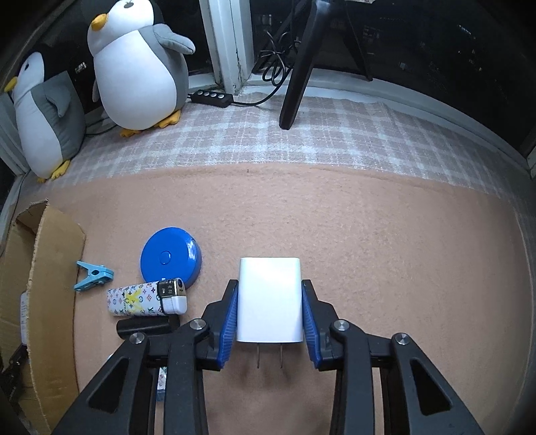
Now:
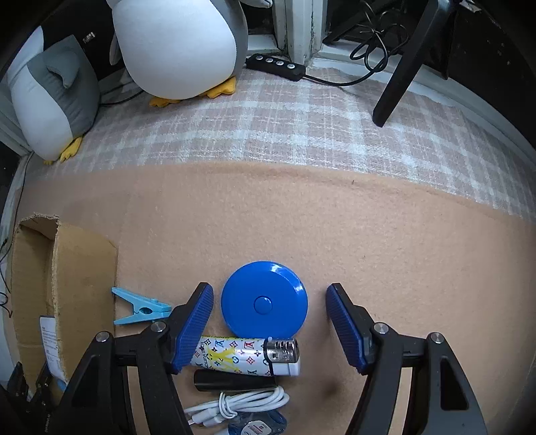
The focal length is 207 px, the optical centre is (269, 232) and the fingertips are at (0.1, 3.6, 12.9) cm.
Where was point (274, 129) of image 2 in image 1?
[199, 144]
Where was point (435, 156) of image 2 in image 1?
[343, 143]
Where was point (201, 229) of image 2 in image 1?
[138, 215]
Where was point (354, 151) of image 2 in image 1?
[256, 150]
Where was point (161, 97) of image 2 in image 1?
[127, 128]
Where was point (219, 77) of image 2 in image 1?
[166, 110]
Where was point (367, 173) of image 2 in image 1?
[263, 163]
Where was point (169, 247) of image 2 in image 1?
[118, 230]
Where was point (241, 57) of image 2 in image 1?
[182, 94]
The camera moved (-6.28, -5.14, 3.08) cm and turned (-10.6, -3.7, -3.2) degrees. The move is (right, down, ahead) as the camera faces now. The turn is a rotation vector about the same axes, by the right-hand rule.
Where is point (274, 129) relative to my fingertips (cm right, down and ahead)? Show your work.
In image 1: (199, 144)
Lens distortion: too large to triangulate
Estimated depth ≈ 15.5 cm
Right of the camera ≈ 0.5 cm
Down from the camera ≈ -8.5 cm
From the fingertips = (right, down, depth) - fingertips = (0.5, -8.5, 15.5) - (0.1, 3.6, 12.9) = (0.4, -12.1, 2.6) cm
Between the fingers? no
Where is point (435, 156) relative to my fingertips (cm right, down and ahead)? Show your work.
In image 1: (343, 143)
Lens distortion: too large to triangulate
Estimated depth ≈ 13.9 cm
Right of the camera ≈ 15.8 cm
Down from the camera ≈ -7.2 cm
From the fingertips = (right, down, depth) - fingertips = (15.8, -7.2, 13.9) - (0.1, 3.6, 12.9) = (15.7, -10.8, 1.0) cm
Between the fingers? no
